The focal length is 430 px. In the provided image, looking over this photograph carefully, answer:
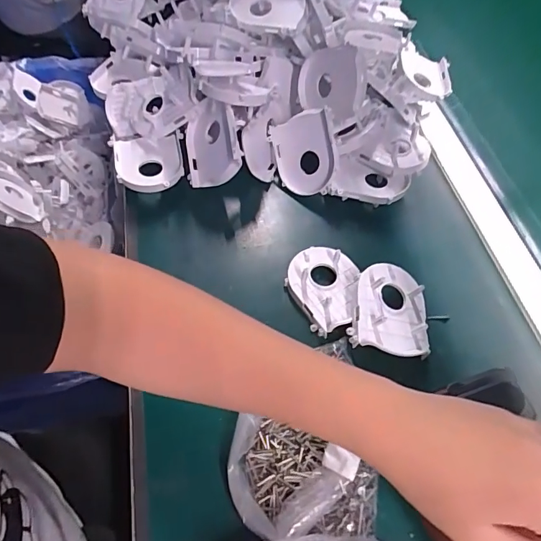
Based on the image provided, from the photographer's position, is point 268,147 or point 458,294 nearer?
point 458,294

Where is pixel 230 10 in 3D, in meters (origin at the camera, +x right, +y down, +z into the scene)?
(-0.041, -0.265, 0.440)

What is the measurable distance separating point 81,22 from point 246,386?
955mm

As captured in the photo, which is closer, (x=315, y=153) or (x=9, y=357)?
(x=9, y=357)

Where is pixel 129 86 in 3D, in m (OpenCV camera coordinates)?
(-0.151, -0.197, 0.463)

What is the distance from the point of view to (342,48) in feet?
1.298

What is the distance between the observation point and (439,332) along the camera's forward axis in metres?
0.377

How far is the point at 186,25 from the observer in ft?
1.394

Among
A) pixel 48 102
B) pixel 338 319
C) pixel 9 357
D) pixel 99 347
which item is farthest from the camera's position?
pixel 48 102

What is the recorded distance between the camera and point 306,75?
1.454 ft

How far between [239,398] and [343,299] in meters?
0.151

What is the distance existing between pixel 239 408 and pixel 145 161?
0.920ft

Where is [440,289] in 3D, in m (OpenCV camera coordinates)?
(0.156, 0.017, 0.396)

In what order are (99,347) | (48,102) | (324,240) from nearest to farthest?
1. (99,347)
2. (324,240)
3. (48,102)

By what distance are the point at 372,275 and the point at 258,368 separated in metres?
0.157

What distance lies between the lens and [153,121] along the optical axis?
1.450ft

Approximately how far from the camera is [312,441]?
0.317m

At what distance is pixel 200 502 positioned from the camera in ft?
0.944

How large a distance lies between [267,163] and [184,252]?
0.131m

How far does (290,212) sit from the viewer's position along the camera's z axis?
1.425ft

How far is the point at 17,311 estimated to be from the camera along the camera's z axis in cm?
22.4

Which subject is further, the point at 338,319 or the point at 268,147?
the point at 268,147

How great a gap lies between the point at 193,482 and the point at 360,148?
334 millimetres
